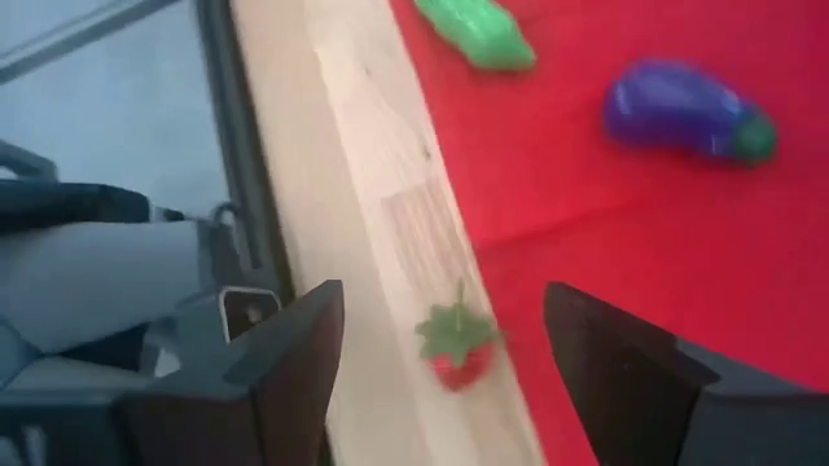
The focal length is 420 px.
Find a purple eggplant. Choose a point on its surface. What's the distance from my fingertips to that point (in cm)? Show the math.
Where the fingertips would meet: at (453, 301), depth ≈ 10.9 cm
Purple eggplant: at (669, 108), depth ≈ 18.7 cm
Forward = object depth - fingertip depth = 18.7 - 10.9 = 7.8 cm
Right of the fingertips ≈ 10.5 cm
Down from the fingertips ≈ -7.4 cm
Total distance = √(forward² + right² + down²) = √(7.8² + 10.5² + (-7.4)²) = 15.0 cm
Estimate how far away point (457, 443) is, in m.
0.202
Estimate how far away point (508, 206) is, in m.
0.222
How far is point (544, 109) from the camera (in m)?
0.229
